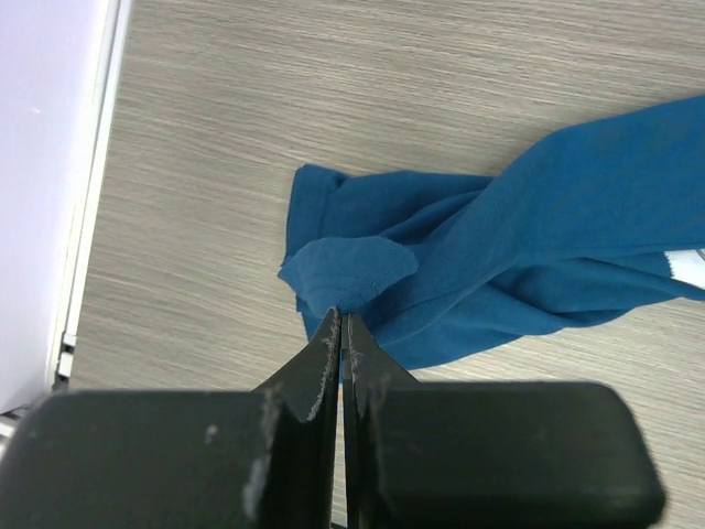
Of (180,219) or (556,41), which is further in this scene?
(180,219)

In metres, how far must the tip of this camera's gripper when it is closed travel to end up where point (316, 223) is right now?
0.17

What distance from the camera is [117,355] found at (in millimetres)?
359

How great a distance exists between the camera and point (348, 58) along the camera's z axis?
307mm

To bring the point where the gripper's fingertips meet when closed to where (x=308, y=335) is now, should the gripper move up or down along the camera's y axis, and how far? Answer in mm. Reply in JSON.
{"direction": "down", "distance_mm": 33}

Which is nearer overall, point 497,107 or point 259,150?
point 497,107

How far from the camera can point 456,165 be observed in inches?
11.73

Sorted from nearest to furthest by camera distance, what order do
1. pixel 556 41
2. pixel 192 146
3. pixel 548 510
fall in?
pixel 548 510 → pixel 556 41 → pixel 192 146

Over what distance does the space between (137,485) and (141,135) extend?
0.37 m

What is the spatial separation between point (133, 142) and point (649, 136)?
14.42 inches

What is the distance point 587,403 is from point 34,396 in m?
0.50

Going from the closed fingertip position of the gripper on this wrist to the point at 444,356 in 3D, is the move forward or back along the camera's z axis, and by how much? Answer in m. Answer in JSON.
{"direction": "forward", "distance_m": 0.148}

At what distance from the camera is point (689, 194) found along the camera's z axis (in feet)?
0.84

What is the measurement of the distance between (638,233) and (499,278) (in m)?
0.09

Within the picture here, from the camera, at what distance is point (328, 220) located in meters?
0.30

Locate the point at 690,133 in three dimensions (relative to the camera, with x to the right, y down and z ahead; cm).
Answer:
(20.2, -8.0, 25.7)

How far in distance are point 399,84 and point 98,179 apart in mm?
255

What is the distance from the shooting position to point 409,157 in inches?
11.95

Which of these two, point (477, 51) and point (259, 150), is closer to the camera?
point (477, 51)

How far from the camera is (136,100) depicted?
34.1cm

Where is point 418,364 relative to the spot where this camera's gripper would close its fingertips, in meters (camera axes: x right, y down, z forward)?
(0.048, 0.050, 0.152)

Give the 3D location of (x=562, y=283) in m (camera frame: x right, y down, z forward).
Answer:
(0.134, 0.011, 0.275)

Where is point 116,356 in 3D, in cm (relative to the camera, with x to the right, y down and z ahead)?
(-19.9, 7.5, 36.0)

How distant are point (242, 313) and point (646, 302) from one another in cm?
27.8

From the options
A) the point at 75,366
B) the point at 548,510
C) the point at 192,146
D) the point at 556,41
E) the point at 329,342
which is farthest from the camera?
the point at 75,366

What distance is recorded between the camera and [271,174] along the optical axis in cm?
32.4

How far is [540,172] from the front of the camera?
0.26 meters
